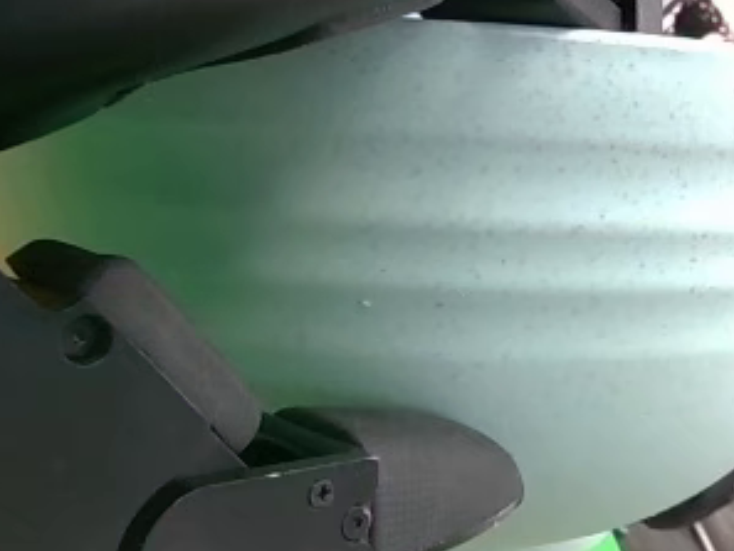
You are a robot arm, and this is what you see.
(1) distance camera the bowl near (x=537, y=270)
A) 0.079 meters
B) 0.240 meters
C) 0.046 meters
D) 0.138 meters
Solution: D)
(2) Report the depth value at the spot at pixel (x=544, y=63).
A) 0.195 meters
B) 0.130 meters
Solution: B)
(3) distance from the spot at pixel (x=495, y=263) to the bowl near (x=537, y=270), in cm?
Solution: 0.6 centimeters
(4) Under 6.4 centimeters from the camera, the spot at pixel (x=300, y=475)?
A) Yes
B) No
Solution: B)
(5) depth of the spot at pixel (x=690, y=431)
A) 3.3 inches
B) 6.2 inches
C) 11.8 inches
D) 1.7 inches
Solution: B)
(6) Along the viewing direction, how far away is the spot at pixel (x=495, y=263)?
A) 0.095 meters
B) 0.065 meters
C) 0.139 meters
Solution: C)
